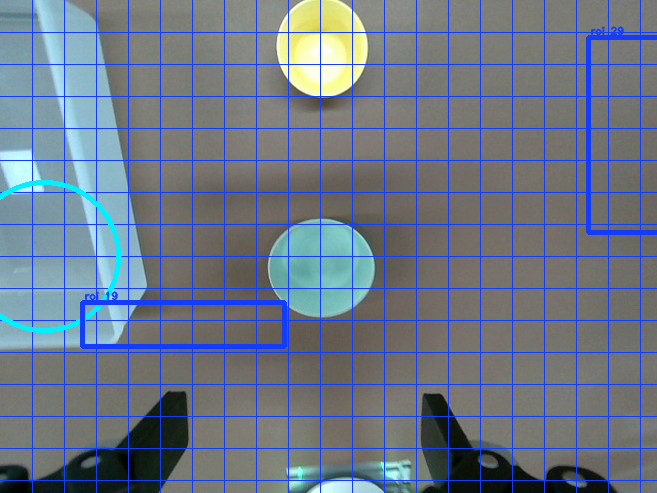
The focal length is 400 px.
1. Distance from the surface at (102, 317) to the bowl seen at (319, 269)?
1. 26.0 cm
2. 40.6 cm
1
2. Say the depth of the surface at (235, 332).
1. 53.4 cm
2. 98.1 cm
1
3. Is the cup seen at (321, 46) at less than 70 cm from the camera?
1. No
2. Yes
2
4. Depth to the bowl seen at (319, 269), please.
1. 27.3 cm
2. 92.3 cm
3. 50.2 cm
3
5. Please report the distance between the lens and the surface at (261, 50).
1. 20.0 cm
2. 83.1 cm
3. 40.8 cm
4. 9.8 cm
3
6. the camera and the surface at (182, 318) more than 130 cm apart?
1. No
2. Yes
1
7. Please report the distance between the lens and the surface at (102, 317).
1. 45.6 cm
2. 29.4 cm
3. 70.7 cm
1
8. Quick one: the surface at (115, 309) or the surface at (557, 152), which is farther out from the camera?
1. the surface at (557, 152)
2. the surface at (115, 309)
1
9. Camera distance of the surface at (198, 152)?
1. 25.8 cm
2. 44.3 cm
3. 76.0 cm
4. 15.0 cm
2
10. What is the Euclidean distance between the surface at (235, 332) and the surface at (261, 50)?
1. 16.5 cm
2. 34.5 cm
2
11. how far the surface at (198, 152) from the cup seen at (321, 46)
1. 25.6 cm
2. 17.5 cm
2
